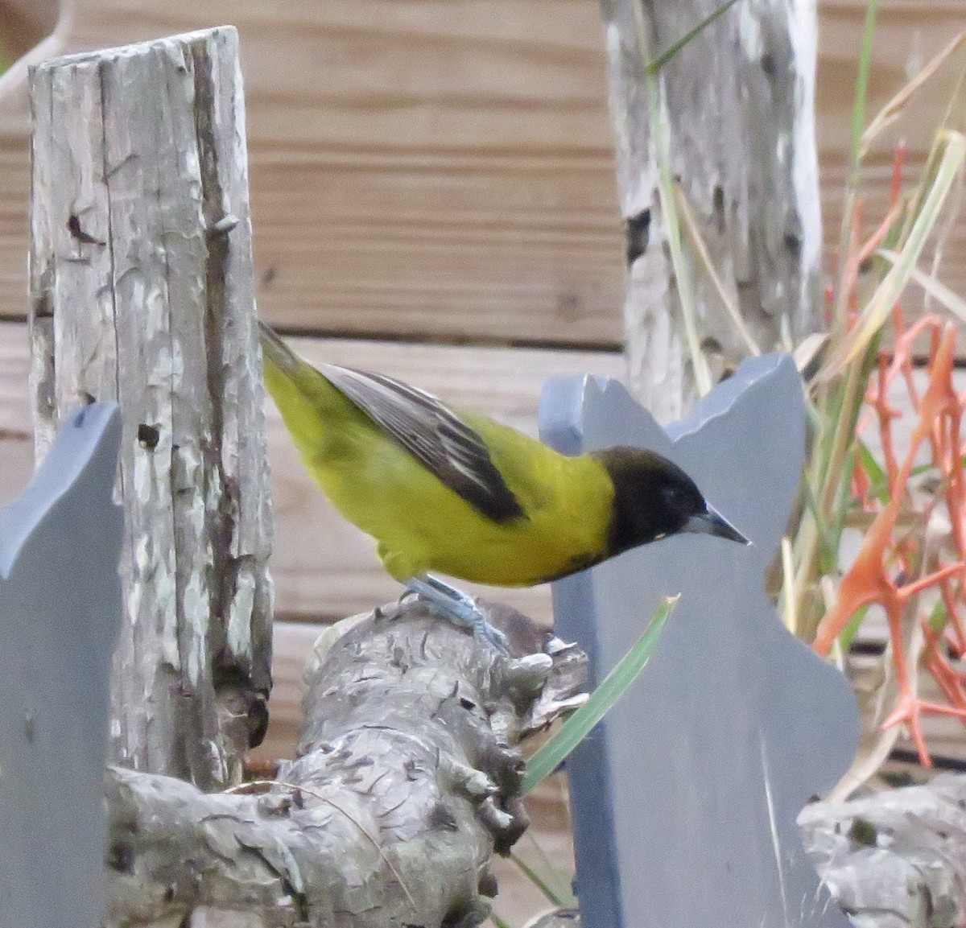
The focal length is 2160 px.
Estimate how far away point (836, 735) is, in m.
0.73
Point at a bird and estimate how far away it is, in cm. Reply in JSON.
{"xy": [472, 487], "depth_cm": 86.6}
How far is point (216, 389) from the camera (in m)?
0.65
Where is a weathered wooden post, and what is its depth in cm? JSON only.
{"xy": [163, 375], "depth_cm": 63.8}
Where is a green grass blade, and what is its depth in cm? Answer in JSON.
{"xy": [597, 700], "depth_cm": 60.0}
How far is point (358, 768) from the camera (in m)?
0.59
